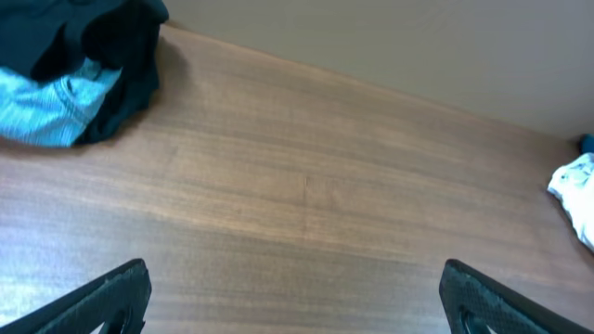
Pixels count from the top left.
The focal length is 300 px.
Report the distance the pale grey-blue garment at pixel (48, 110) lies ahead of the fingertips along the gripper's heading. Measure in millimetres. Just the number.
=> 211
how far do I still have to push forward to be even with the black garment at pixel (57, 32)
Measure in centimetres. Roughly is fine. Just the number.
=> 24
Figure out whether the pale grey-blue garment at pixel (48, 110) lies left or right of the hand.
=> left
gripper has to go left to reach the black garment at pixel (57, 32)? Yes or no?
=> yes
